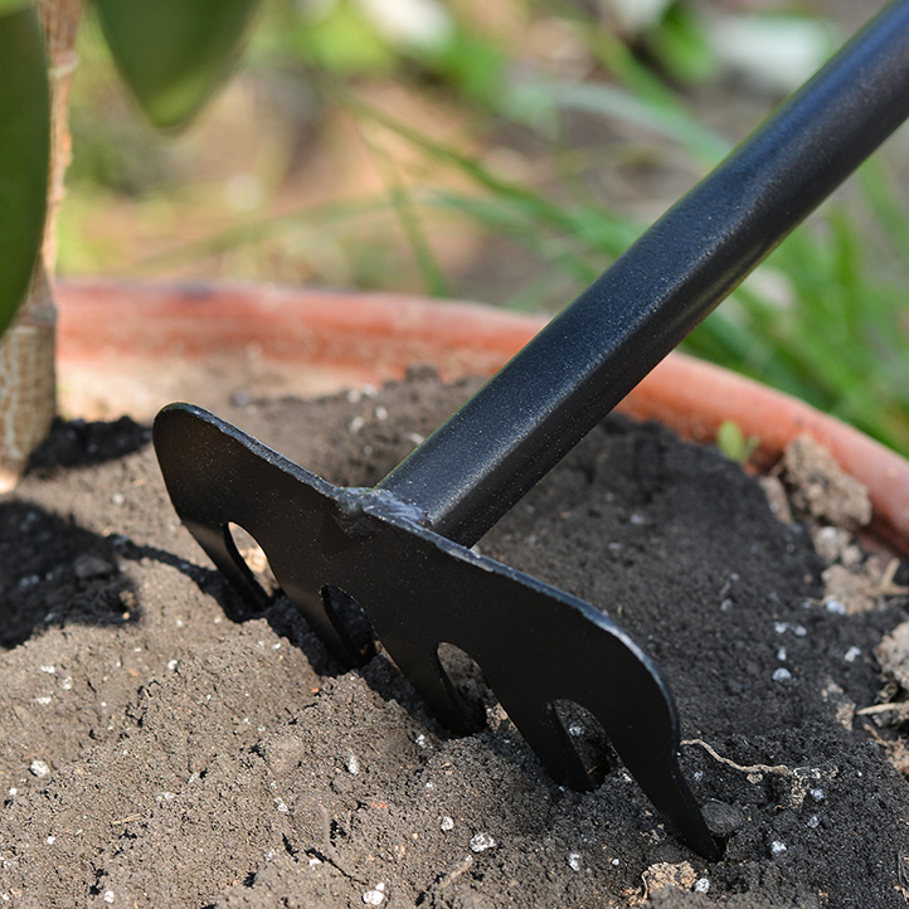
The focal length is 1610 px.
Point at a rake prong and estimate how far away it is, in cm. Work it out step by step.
Pixel: (434, 686)
Edge pixels: (394, 641), (474, 730)
Span in the image = sqrt((474 - 394)^2 + (730 - 641)^2) = 120 px
Physical span ≈ 2.1 cm
Depth = focal length * physical span / span in the image = 1610 * 2.1 / 120 = 28.2 cm
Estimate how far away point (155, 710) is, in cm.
29.4
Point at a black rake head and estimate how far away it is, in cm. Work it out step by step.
Pixel: (431, 606)
Edge pixels: (154, 434), (718, 847)
Span in the image = sqrt((718 - 154)^2 + (847 - 434)^2) = 699 px
Physical span ≈ 11.9 cm
Depth = focal length * physical span / span in the image = 1610 * 11.9 / 699 = 27.4 cm
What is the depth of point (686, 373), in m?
0.39
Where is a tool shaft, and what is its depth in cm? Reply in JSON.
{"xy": [693, 258], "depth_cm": 30.0}
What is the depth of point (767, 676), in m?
0.31
